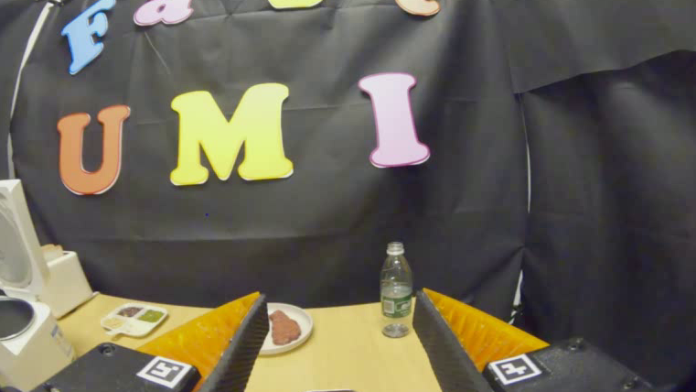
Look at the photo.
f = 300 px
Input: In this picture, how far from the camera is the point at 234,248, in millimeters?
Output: about 743 mm
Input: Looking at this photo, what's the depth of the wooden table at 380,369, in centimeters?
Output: about 42.0 cm
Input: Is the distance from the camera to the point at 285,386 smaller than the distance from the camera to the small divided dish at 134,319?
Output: yes
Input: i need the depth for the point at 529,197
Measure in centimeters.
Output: about 82.5 cm
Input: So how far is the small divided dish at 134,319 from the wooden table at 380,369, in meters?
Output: about 0.576 m
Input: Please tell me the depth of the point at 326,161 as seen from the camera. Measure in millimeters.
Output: about 771 mm
